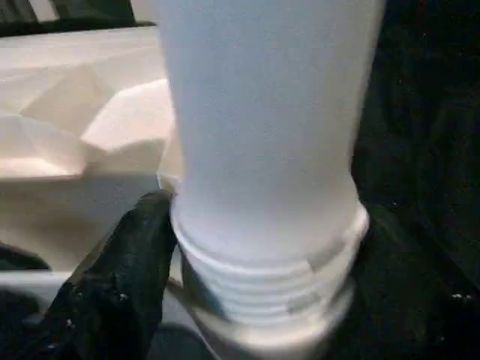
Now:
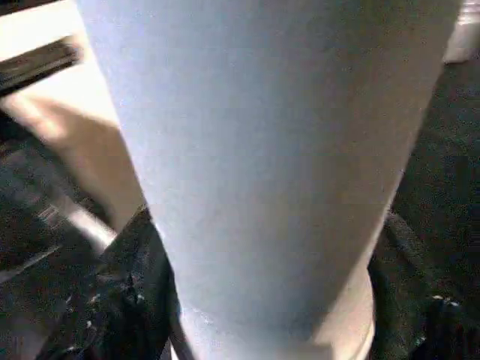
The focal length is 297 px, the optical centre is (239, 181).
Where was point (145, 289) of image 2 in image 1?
on the gripper
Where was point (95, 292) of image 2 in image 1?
on the gripper
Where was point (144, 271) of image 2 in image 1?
on the gripper
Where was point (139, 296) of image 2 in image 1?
on the gripper
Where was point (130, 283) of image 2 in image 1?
on the gripper
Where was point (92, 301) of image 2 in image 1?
on the gripper
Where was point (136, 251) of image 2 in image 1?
on the gripper
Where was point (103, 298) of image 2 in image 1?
on the gripper
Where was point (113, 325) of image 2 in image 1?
on the gripper
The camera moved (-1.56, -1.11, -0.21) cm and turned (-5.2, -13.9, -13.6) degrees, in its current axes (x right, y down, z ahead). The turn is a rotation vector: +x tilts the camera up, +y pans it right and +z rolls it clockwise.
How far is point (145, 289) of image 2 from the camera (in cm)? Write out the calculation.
In image 1: it moves with the camera, so can't triangulate
Depth: about 6.7 cm
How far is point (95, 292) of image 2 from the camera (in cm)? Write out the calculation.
In image 1: it moves with the camera, so can't triangulate
Depth: about 6.1 cm
